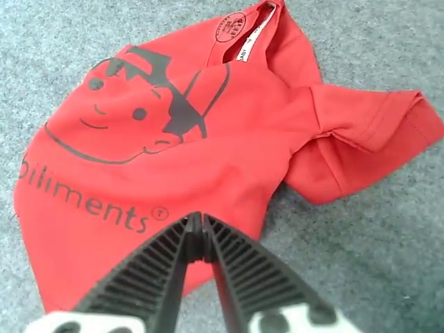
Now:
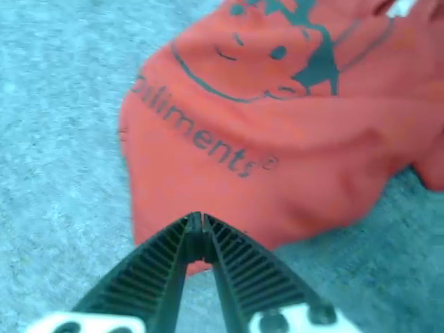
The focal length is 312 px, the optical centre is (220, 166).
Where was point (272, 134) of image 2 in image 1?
[153, 188]
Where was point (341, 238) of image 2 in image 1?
hidden
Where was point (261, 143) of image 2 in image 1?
[146, 198]
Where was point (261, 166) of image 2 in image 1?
[154, 219]
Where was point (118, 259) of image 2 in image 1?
out of view
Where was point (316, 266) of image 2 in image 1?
hidden
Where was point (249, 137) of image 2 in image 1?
[134, 194]
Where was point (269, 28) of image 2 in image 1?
[128, 94]
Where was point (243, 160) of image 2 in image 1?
[137, 217]
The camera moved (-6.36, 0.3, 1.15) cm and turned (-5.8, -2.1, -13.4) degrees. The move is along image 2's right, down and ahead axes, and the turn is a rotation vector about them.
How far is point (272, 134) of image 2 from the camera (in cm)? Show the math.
In image 1: (153, 188)
Lens distortion: small
Without the rotation = (153, 188) rotated by (5.8, 2.1, 13.4) degrees = (165, 142)
Shift in x = 165 - 272 = -107 px
Pixels from centre = 165 - 220 = -55 px
Depth = (focal length · move right - pixels from centre · move ahead) / shift = (312 · (-6.36) - (-55) · 1.15) / (-107) = (-1984.32 - (-63.25)) / (-107) = -1921.07 / (-107) = 18.0 cm
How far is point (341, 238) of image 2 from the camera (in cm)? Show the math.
In image 1: hidden, so can't triangulate
Depth by eye ≈ 19.9 cm
